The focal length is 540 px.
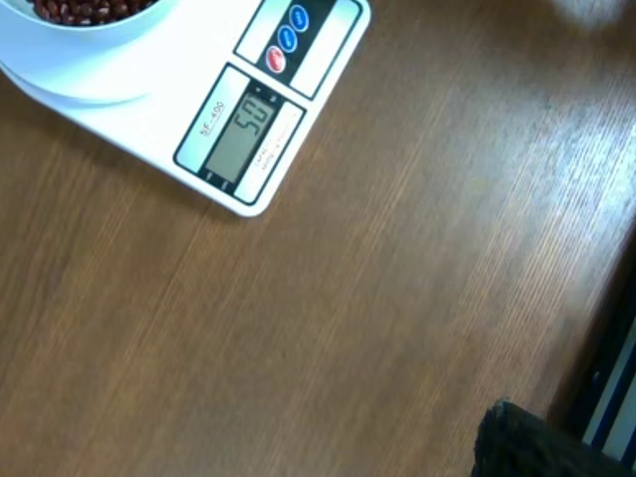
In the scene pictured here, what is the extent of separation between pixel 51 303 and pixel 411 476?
0.805 feet

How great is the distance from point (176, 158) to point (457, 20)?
20.3cm

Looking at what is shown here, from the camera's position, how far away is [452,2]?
35.9 cm

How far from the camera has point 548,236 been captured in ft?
1.190

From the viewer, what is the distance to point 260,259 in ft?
1.081

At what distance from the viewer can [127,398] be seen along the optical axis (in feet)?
1.020

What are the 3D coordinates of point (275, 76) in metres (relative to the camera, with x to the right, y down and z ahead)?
(-0.026, -0.097, 0.318)

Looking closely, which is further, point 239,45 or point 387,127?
point 387,127

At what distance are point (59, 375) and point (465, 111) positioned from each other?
303mm

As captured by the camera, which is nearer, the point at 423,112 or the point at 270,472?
the point at 270,472

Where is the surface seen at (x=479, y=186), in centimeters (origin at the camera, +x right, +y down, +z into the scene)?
(10.0, -3.3, 35.6)

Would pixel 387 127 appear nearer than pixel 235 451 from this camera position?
No

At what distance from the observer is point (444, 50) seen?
357mm

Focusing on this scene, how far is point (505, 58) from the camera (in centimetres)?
36.4

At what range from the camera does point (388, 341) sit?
1.118 ft

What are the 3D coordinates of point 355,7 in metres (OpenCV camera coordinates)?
(0.022, -0.141, 0.331)

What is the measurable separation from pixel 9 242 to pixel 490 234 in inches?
11.84

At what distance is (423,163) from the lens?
35.0 centimetres

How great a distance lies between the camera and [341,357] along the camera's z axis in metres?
0.335

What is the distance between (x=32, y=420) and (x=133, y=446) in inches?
2.52

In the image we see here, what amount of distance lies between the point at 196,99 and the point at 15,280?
0.511ft
